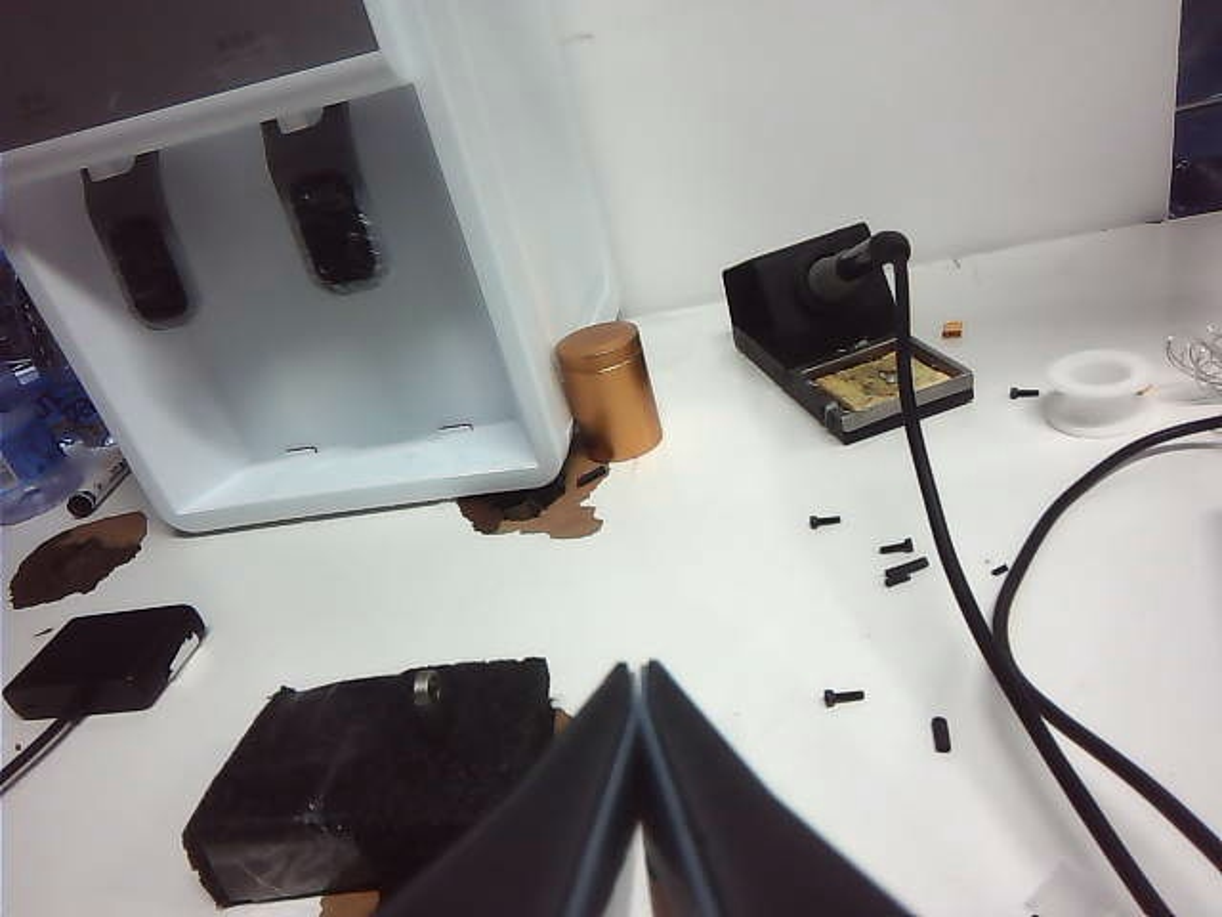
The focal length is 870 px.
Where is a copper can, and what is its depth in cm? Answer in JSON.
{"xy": [604, 371], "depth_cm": 45.2}
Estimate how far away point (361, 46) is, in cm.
34.6
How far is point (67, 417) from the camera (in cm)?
69.2
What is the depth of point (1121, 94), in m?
0.567
